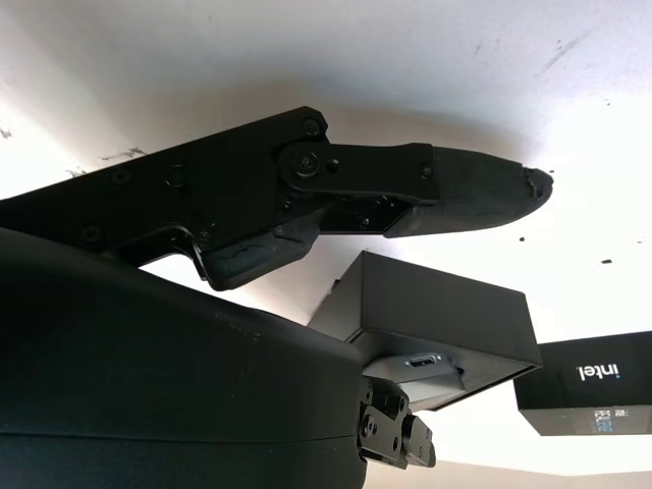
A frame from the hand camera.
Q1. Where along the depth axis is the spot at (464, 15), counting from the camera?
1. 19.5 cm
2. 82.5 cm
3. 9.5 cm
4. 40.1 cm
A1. 3

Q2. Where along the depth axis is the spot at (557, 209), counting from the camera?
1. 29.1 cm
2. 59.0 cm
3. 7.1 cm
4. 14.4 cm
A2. 4

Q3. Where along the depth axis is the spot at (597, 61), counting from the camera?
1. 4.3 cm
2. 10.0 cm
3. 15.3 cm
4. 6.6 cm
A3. 2

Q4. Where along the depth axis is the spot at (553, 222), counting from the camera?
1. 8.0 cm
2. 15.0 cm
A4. 2

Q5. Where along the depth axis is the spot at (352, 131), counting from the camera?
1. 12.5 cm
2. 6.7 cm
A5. 1

